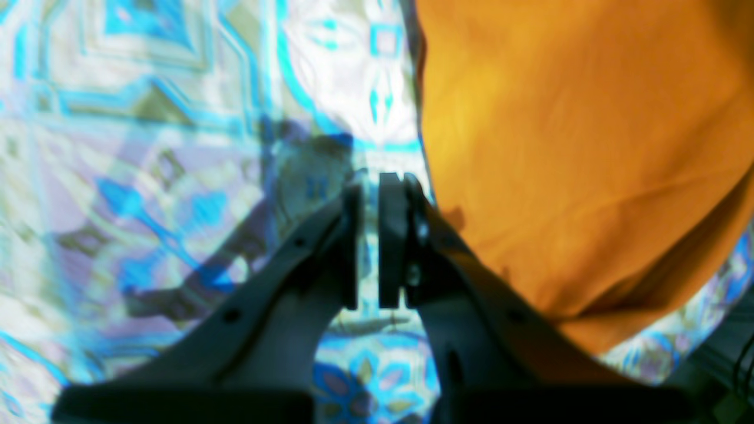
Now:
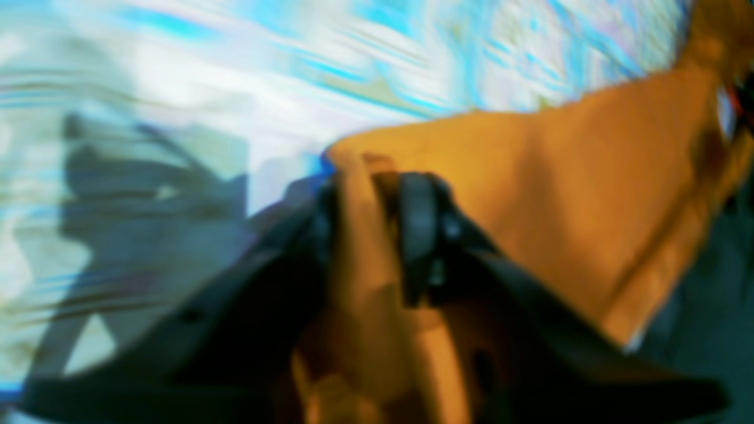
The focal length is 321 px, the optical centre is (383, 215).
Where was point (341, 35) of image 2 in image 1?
out of view
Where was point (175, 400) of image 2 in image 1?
on the gripper
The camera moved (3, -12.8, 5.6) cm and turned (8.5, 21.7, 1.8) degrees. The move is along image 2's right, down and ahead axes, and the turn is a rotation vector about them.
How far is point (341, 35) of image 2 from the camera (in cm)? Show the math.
Match in image 1: out of view, so can't triangulate
Depth by eye ≈ 13.1 cm
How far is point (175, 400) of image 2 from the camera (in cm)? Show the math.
Match in image 1: it moves with the camera, so can't triangulate
Depth by eye ≈ 4.0 cm
